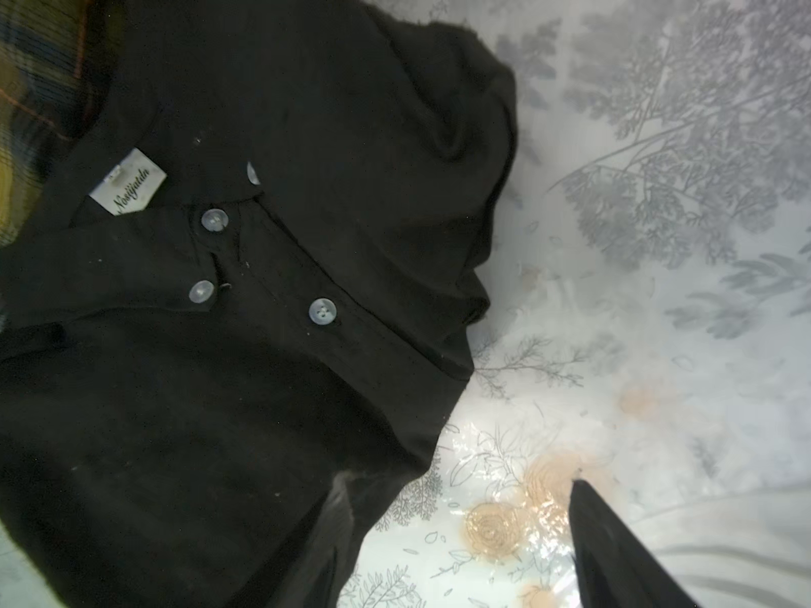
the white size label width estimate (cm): 3.0
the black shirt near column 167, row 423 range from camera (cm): 15.5
